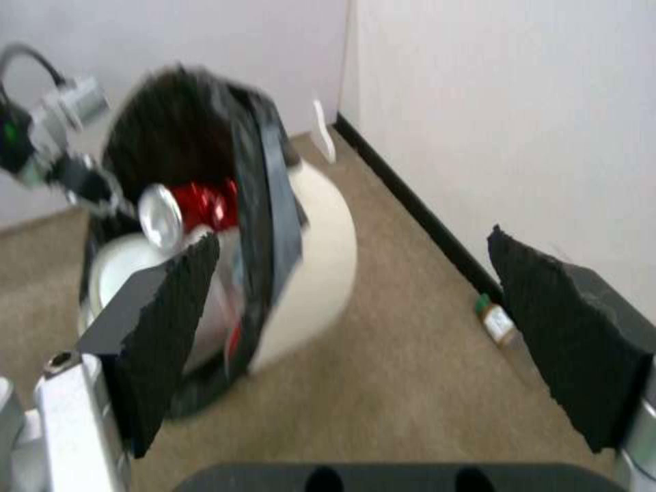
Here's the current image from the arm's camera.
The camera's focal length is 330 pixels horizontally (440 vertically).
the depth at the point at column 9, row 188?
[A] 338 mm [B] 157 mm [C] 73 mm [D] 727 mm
D
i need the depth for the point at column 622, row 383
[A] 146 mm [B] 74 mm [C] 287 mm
B
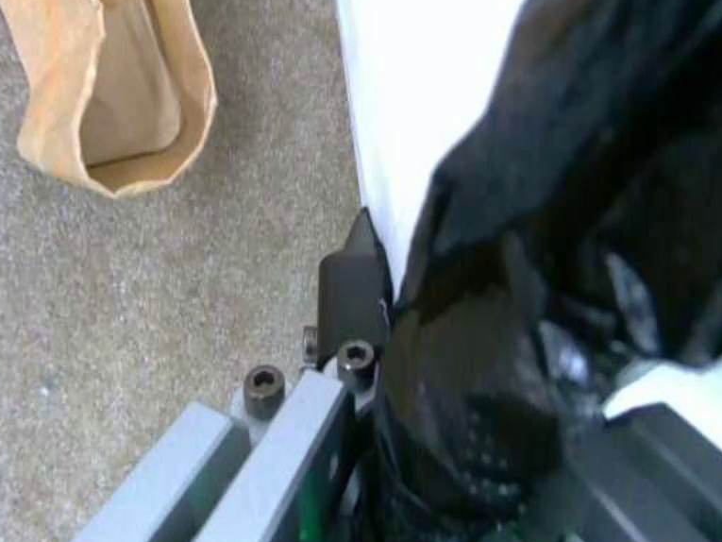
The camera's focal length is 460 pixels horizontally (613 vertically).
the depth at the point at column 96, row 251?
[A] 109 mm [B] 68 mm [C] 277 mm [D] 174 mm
C
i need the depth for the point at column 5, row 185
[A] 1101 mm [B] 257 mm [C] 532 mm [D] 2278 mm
B
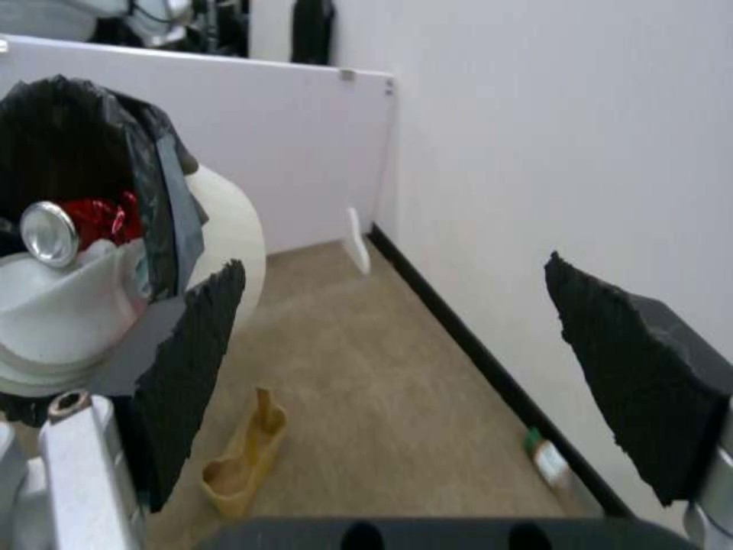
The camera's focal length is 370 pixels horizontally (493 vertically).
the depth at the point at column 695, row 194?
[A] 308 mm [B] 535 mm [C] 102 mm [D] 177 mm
B
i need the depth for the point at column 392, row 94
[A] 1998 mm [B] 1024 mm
B
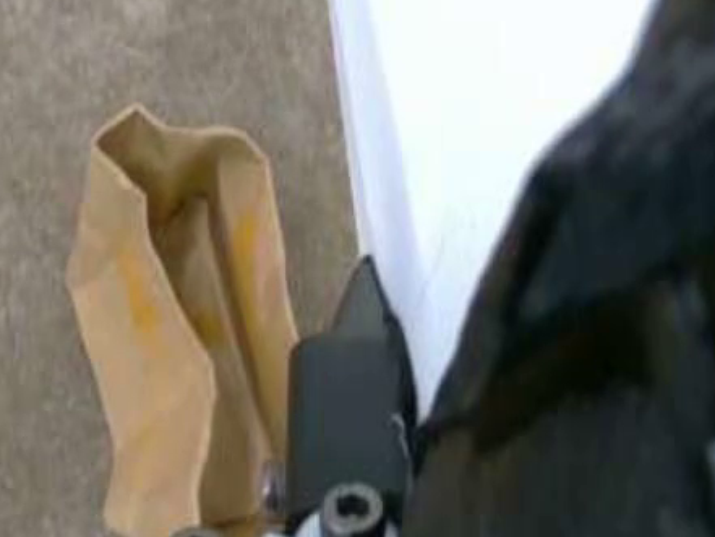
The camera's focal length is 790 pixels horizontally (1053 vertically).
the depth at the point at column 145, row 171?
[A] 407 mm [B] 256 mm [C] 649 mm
A
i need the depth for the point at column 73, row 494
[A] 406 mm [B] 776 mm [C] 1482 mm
A
